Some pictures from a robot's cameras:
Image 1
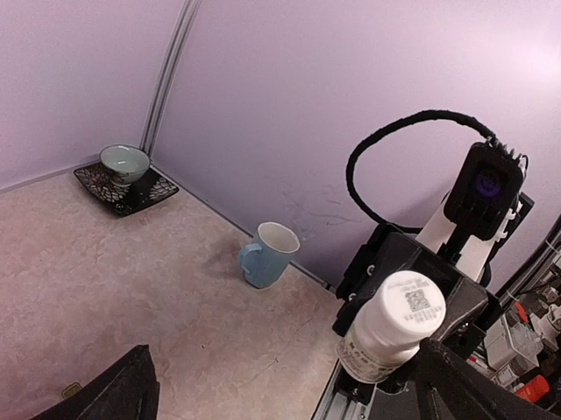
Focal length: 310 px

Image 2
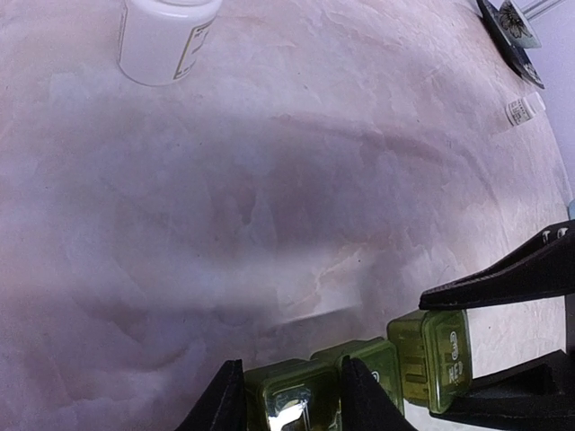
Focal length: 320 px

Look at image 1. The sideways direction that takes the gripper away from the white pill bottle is left.
